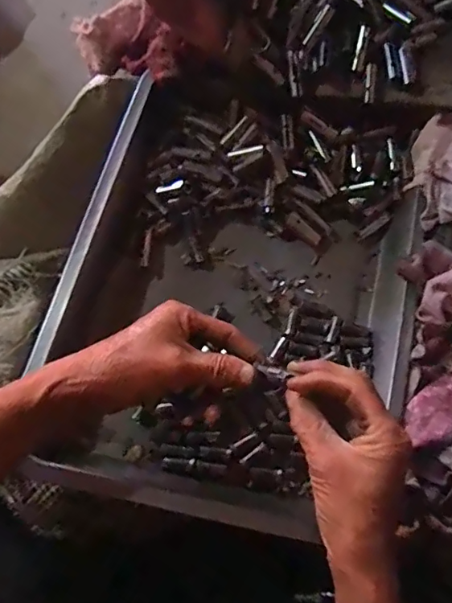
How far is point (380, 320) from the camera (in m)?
0.381
